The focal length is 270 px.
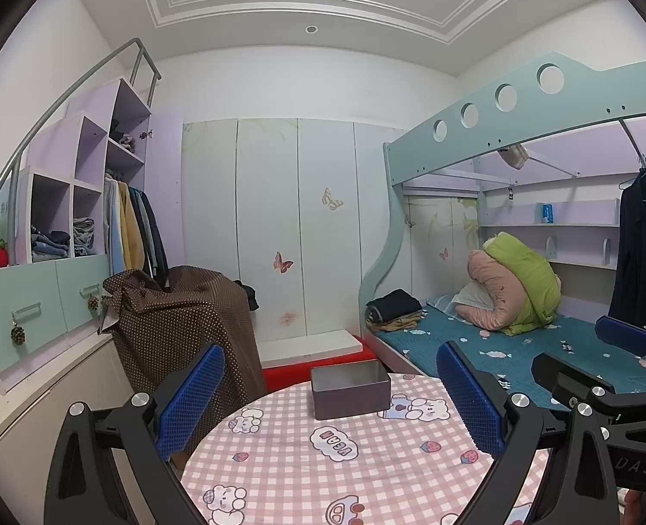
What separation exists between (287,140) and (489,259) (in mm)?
1544

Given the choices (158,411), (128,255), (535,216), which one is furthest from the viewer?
(535,216)

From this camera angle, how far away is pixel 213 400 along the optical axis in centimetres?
80.5

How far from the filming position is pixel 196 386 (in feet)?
0.278

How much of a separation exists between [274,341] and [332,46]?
2.350 metres

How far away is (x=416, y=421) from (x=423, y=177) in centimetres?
182.8

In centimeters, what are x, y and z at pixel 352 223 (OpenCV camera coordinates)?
(20.3, -26.6, 179.6)

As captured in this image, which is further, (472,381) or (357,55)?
(357,55)

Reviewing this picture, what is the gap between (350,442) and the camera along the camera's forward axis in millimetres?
364

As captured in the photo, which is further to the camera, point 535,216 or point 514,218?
point 514,218

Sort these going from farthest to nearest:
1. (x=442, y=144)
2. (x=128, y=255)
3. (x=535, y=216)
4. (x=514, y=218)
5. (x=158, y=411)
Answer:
(x=514, y=218) → (x=535, y=216) → (x=442, y=144) → (x=128, y=255) → (x=158, y=411)

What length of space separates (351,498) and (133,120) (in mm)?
2086

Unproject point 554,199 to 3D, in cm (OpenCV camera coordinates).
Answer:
(161.9, -45.8, 130.1)

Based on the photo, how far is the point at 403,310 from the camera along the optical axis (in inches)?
63.65

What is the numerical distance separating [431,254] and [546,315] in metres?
1.020

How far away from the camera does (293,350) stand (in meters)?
1.522

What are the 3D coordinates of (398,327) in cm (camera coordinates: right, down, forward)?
(47.0, 40.6, 158.0)

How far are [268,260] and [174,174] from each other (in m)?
0.839

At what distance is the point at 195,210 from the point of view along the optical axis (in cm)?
153.4

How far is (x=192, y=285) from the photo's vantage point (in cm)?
128.0

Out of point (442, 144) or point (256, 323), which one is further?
point (256, 323)

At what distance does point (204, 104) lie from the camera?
1.487 meters

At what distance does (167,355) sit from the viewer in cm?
82.3
